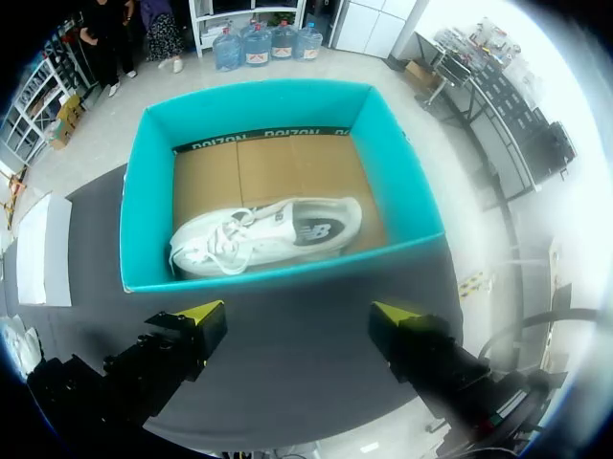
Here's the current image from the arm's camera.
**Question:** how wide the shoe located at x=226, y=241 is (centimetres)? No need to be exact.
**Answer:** 7

